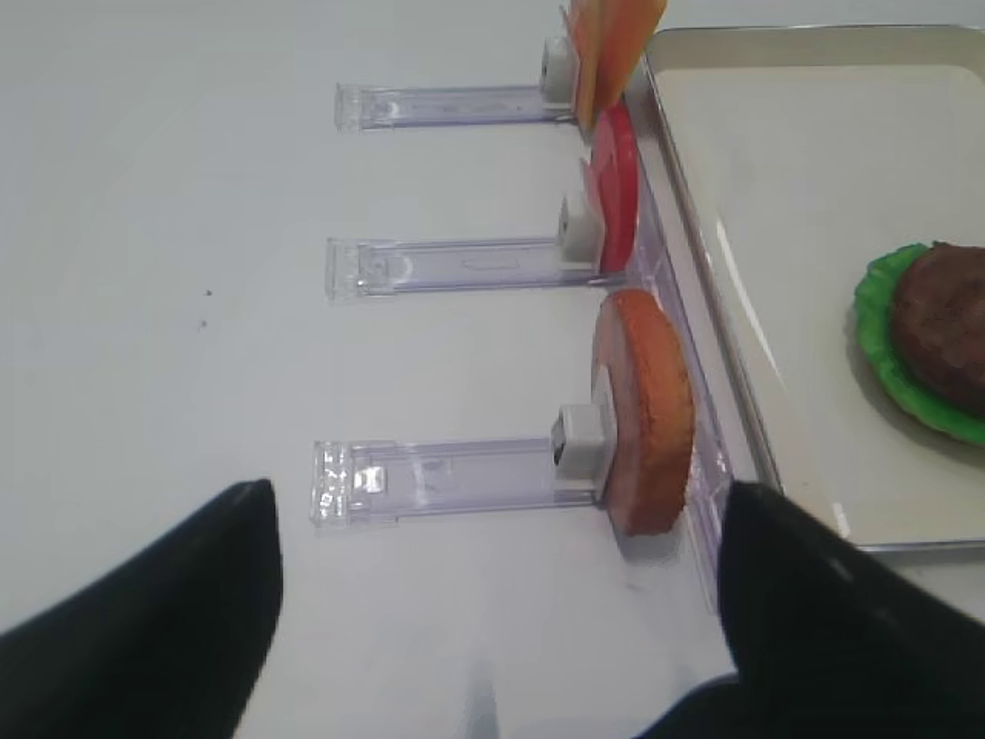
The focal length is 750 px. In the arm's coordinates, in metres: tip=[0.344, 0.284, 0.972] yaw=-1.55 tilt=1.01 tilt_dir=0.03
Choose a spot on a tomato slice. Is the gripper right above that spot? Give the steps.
Tomato slice: pixel (616, 187)
Spot straight below the gripper: (503, 731)
Offset right in the picture ≈ 0.058 m
Offset up in the picture ≈ 0.222 m
Picture right, in the arm's axes = (cos(yaw), sin(yaw)) = (cos(-1.55), sin(-1.55)) = (0.021, -1.000)
Picture up, in the arm's axes = (-sin(yaw), cos(yaw)) = (1.000, 0.021)
Move = offset right × picture right + offset up × picture up = 0.058 × (0.021, -1.000) + 0.222 × (1.000, 0.021) = (0.223, -0.053) m
Goal = tip + move = (0.344, 0.284) + (0.223, -0.053) = (0.567, 0.231) m
Length of the move = √(0.223² + (-0.053)²) = 0.229 m
Lined up (within 0.02 m)? 0.229 ≥ 0.02, so no
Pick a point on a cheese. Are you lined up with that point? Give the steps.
Cheese: pixel (607, 45)
Spot straight below the gripper: (503, 731)
Offset right in the picture ≈ 0.065 m
Offset up in the picture ≈ 0.343 m
Picture right, in the arm's axes = (cos(yaw), sin(yaw)) = (cos(-1.55), sin(-1.55)) = (0.021, -1.000)
Picture up, in the arm's axes = (-sin(yaw), cos(yaw)) = (1.000, 0.021)
Move = offset right × picture right + offset up × picture up = 0.065 × (0.021, -1.000) + 0.343 × (1.000, 0.021) = (0.344, -0.058) m
Goal = tip + move = (0.344, 0.284) + (0.344, -0.058) = (0.688, 0.226) m
Length of the move = √(0.344² + (-0.058)²) = 0.349 m
Lined up (within 0.02 m)? 0.349 ≥ 0.02, so no
